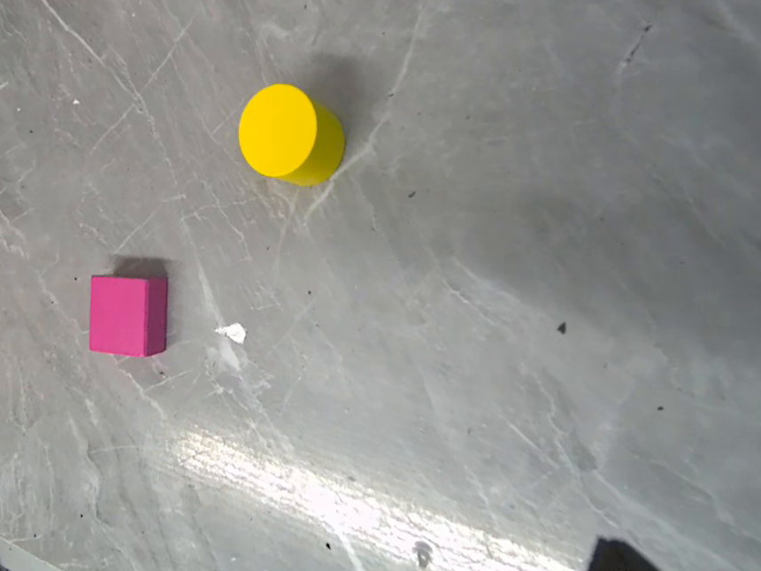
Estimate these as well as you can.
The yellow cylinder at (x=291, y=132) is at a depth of 20cm.
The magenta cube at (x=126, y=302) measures 3cm across.
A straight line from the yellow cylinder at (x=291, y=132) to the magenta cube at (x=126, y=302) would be 10cm long.
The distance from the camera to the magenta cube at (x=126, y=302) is 25cm.
